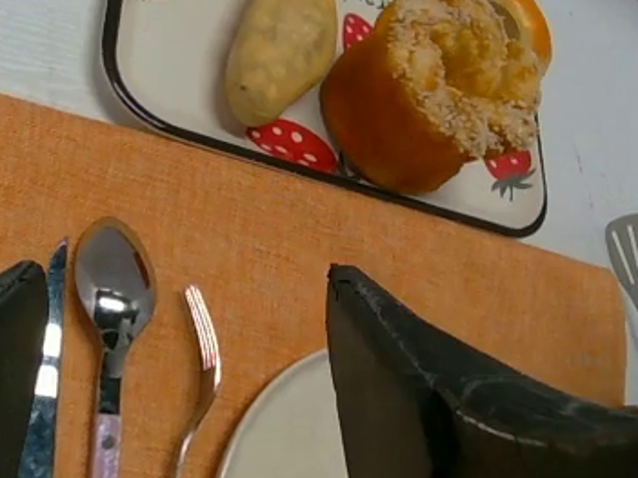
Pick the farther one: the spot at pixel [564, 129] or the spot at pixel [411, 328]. the spot at pixel [564, 129]
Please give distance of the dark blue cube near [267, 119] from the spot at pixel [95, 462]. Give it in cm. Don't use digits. dark blue cube not found
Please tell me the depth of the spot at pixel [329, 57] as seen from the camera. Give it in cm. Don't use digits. forty-three centimetres
